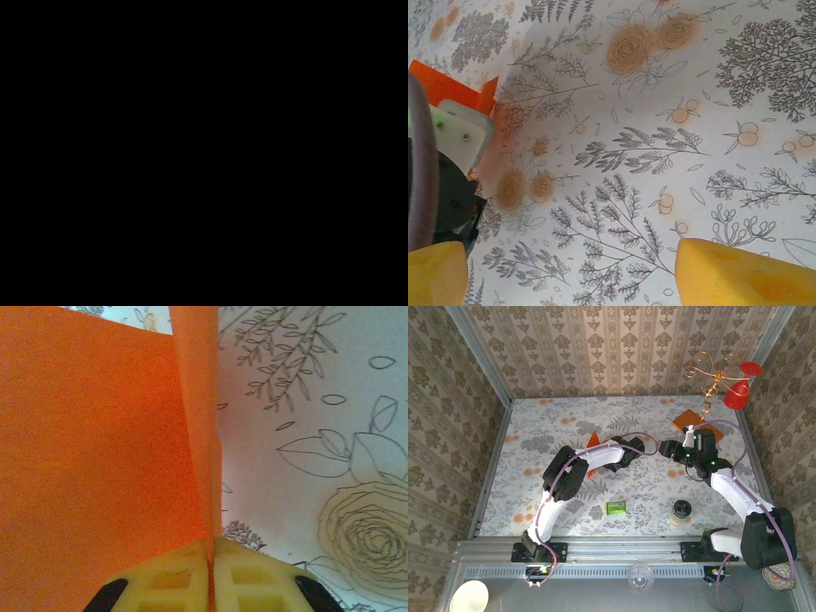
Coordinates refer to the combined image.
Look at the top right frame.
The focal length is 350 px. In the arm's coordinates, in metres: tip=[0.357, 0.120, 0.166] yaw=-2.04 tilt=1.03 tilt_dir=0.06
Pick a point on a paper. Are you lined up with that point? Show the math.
Paper: at (435, 87)
Spot straight below the gripper: (738, 259)
Offset right in the picture ≈ -0.240 m
Offset up in the picture ≈ 0.170 m
Picture right, in the arm's axes = (cos(yaw), sin(yaw)) = (cos(-2.04), sin(-2.04)) = (-0.452, -0.892)
Picture up, in the arm's axes = (-sin(yaw), cos(yaw)) = (0.892, -0.452)
Move = offset right × picture right + offset up × picture up = -0.240 × (-0.452, -0.892) + 0.170 × (0.892, -0.452) = (0.260, 0.137) m
Target = tip + move = (0.357, 0.120) + (0.260, 0.137) = (0.617, 0.257) m
Distance to move = √(0.260² + 0.137²) = 0.294 m
Lined up (within 0.02 m)? 0.294 ≥ 0.02, so no
